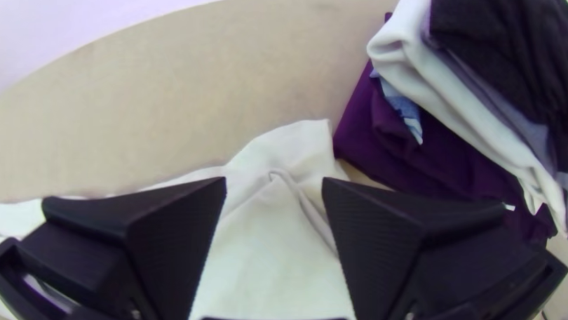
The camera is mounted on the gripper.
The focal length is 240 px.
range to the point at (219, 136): 196 millimetres.
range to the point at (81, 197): 167 millimetres.
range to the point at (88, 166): 174 millimetres.
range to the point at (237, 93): 205 millimetres.
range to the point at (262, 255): 179 millimetres.
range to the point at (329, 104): 212 millimetres.
